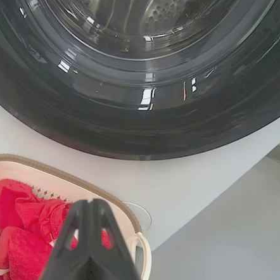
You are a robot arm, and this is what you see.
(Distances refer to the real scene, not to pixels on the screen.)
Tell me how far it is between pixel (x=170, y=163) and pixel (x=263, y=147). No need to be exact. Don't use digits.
Fourteen centimetres.
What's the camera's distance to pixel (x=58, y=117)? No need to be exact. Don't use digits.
Forty-two centimetres.
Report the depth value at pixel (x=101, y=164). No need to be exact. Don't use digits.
Fifty-two centimetres.
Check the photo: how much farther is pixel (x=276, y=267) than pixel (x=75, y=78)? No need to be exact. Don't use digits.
Fifty-two centimetres.
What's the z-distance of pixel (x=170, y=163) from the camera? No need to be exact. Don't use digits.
Fifty-two centimetres.
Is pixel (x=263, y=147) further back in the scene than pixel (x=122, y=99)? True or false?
True.
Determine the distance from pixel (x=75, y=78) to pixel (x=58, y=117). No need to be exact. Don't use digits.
Six centimetres.
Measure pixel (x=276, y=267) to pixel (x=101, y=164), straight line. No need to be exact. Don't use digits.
Seventy-two centimetres.
